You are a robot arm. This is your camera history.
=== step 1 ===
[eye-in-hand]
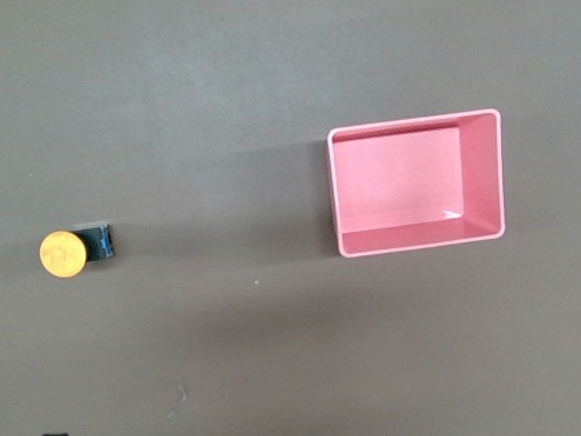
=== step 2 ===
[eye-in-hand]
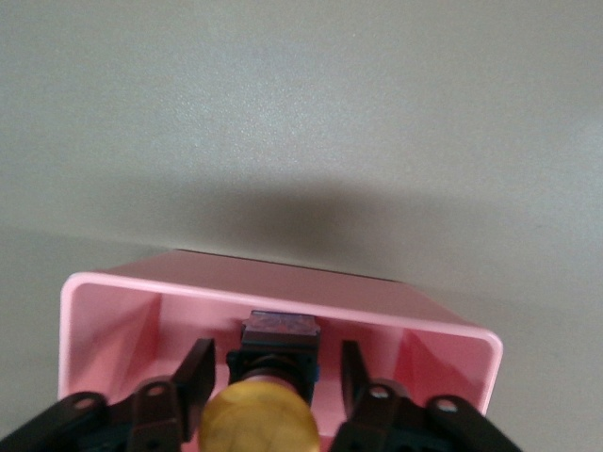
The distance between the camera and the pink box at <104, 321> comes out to 0.133 m.
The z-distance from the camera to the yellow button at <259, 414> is 0.108 m.
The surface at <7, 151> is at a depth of 0.175 m.
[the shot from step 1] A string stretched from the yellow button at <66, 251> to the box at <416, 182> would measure 0.325 m.
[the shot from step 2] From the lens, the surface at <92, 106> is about 0.173 m away.
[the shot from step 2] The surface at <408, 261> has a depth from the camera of 0.189 m.
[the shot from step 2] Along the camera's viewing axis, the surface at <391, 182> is 0.183 m out.
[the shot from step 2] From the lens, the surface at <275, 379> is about 0.121 m away.
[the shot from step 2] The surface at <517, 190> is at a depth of 0.185 m.
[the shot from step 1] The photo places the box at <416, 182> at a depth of 0.525 m.
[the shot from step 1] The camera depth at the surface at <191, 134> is 0.505 m.
